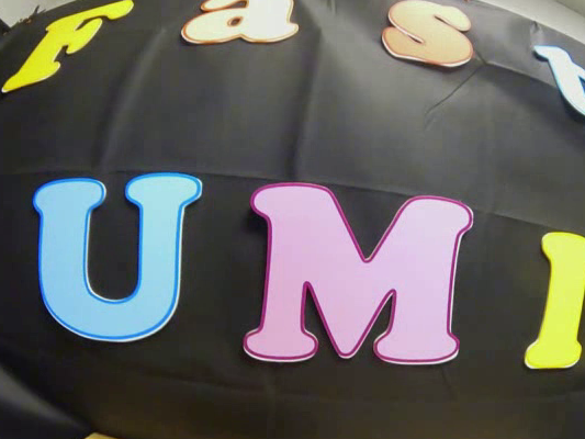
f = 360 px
From the lens, point (451, 346) is about 50.4 cm away.
Along the camera's viewing axis, point (507, 270) is 52.8 cm out.
The 3D distance between point (190, 250) and point (451, 346) comes to 45.6 cm.
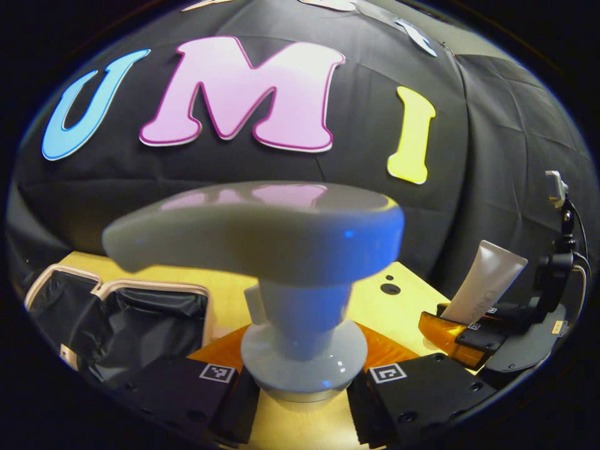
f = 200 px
From the lens, point (289, 326) is about 6.6 cm away.
Along the camera's viewing axis, point (209, 150) is 30.7 cm out.
The 3D distance between point (370, 366) and point (289, 326) comes to 4.7 cm.
